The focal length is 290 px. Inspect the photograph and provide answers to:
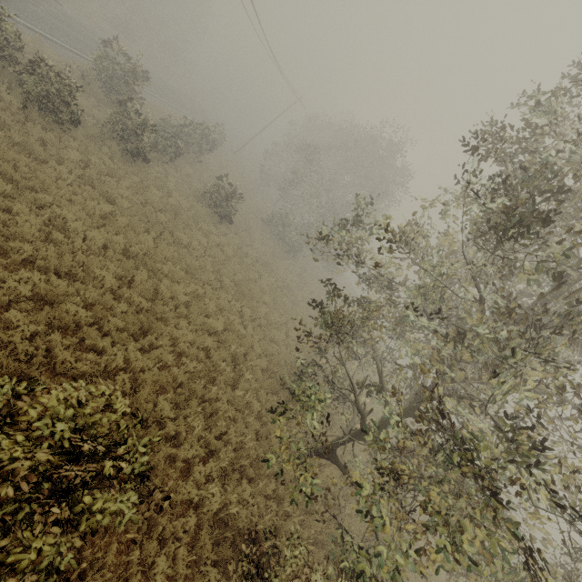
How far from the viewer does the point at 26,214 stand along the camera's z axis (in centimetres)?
844

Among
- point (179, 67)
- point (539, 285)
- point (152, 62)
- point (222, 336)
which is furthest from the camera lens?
point (179, 67)

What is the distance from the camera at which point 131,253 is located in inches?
440

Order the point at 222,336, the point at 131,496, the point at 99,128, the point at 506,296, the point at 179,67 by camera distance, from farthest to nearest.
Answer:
1. the point at 179,67
2. the point at 99,128
3. the point at 222,336
4. the point at 506,296
5. the point at 131,496

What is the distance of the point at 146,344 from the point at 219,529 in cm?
531

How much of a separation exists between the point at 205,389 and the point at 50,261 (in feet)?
19.4

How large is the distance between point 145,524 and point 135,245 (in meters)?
8.89

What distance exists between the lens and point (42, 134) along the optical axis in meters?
11.3

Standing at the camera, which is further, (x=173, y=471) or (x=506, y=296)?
(x=173, y=471)

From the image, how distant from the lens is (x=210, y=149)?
2456 centimetres

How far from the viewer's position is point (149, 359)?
8641 mm

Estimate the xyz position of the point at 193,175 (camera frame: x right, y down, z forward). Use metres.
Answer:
(-7.44, -8.83, 22.16)

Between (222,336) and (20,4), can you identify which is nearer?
(222,336)

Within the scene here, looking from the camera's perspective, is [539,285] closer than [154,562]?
No

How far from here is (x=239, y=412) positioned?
10406mm

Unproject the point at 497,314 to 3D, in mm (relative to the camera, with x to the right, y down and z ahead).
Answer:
(3807, 427, 5355)

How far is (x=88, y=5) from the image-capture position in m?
30.6

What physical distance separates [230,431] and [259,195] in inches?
1275

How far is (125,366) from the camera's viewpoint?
305 inches

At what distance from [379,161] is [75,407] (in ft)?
92.0

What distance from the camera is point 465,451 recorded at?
394 cm

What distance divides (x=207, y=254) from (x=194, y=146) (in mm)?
12292

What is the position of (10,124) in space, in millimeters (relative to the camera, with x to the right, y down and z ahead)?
(-9708, -5775, 10070)
